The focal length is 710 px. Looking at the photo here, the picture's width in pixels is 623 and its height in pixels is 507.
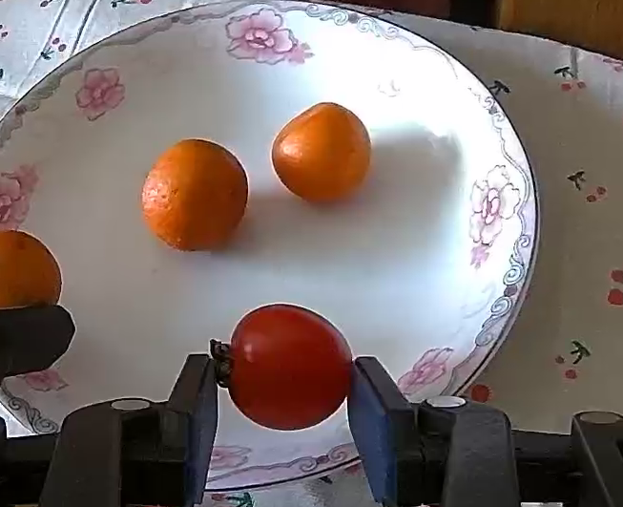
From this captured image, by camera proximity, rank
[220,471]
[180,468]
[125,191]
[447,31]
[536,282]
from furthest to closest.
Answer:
1. [447,31]
2. [125,191]
3. [536,282]
4. [220,471]
5. [180,468]

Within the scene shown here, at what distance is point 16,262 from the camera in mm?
175

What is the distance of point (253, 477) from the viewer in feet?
0.51

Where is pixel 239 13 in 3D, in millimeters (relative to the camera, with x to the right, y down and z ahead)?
(-27, -92, 262)

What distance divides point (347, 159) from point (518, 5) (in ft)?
0.36

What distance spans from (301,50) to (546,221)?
0.11 meters

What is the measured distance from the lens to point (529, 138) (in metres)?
0.25

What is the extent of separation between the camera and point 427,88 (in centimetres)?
24.3

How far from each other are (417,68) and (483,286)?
0.294 ft

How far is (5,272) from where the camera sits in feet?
0.57

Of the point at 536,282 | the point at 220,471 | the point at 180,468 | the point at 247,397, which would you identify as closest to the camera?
the point at 180,468

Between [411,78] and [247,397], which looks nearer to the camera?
[247,397]

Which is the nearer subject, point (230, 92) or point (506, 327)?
point (506, 327)

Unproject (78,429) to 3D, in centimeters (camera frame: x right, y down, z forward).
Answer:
(-3.1, 2.4, 8.9)

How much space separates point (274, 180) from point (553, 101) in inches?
4.36

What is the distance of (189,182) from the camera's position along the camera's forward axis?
21.2 cm

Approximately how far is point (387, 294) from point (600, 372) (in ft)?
0.23

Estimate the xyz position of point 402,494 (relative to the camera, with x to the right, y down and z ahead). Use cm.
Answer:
(1.3, 3.6, 10.0)

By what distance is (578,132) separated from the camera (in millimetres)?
249

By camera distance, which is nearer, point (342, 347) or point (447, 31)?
point (342, 347)

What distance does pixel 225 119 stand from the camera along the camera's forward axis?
0.863 feet

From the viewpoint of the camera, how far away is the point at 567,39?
272 millimetres

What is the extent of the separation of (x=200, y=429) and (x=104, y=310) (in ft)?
0.39
